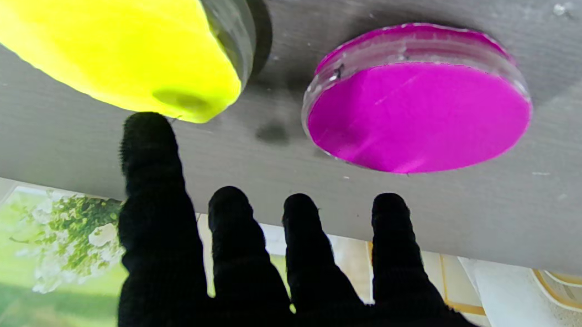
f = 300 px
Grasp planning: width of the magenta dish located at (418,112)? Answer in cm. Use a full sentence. In reality, the magenta dish located at (418,112) is 7.7 cm wide.
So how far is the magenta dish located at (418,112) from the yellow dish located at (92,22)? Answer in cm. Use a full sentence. From the magenta dish located at (418,112) to the yellow dish located at (92,22) it is 11.1 cm.
